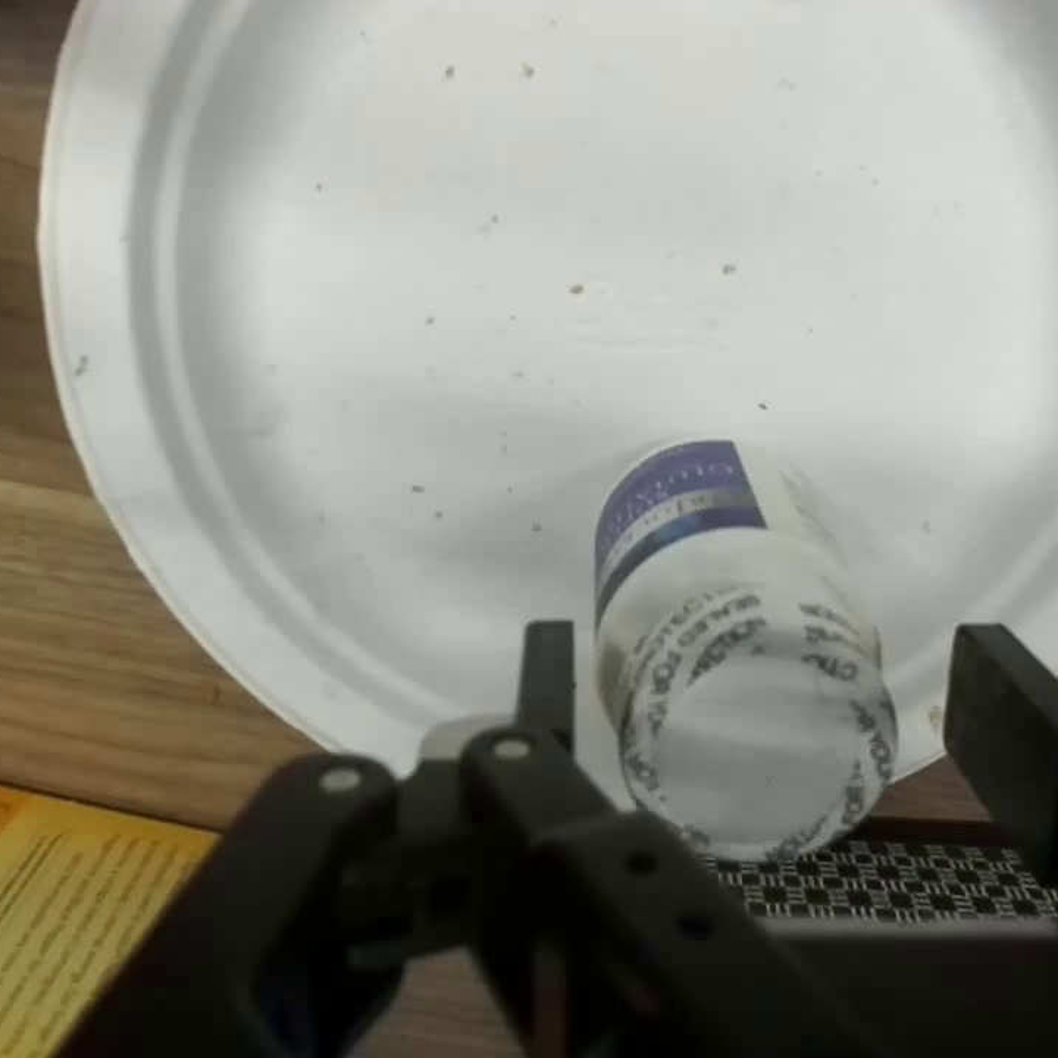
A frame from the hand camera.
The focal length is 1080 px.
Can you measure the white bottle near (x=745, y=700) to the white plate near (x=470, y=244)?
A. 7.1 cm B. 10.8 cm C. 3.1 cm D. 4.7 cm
B. 10.8 cm
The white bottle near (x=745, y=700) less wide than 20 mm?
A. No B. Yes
A. No
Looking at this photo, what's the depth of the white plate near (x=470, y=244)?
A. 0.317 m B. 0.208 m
B. 0.208 m
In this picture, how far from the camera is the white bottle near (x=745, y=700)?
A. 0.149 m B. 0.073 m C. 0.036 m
A. 0.149 m
